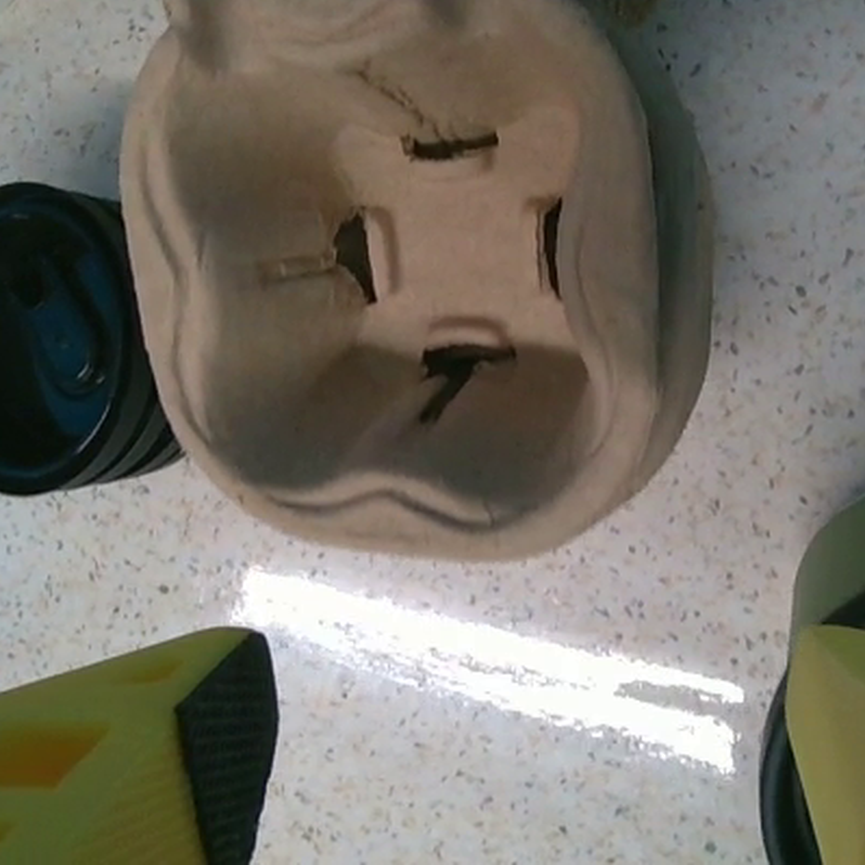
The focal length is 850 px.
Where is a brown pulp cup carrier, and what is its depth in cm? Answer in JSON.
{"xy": [419, 213], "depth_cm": 18.5}
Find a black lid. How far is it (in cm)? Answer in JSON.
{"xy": [29, 365], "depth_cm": 26.1}
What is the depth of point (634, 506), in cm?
25.7
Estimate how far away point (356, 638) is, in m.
0.286
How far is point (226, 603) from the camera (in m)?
0.298
